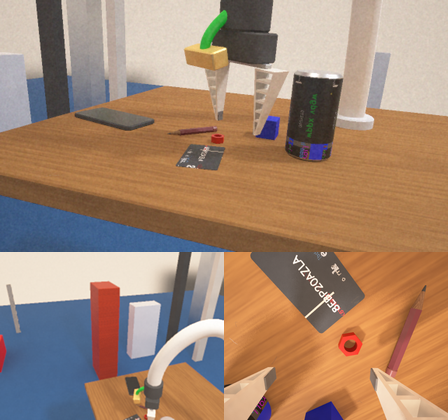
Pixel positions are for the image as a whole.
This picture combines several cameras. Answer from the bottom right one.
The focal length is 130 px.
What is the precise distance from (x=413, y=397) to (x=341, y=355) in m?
0.075

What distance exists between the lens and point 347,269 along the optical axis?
10.9 cm

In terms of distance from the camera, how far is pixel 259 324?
0.120 metres

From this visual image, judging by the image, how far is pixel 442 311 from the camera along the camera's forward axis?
0.402 ft

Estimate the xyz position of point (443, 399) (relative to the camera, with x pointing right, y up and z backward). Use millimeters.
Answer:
(126, -75, -153)

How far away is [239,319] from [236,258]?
49 millimetres

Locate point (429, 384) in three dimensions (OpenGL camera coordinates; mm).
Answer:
(105, -54, -146)

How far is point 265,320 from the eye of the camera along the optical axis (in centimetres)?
11.9

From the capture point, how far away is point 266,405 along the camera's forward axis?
135 millimetres

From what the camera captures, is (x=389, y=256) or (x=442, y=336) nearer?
(x=389, y=256)

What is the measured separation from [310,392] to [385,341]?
3.80 inches

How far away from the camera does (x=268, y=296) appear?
0.113m

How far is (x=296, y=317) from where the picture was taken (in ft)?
0.392

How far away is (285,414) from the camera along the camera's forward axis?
0.493ft

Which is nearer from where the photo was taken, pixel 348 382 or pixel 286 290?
pixel 286 290

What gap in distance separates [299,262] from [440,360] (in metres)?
0.168

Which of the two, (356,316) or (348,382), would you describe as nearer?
(356,316)

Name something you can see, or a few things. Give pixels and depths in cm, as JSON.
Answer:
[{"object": "card", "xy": [312, 284], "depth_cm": 11.1}, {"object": "pencil", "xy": [406, 334], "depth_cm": 11.8}, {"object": "nut", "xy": [352, 349], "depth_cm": 12.4}]
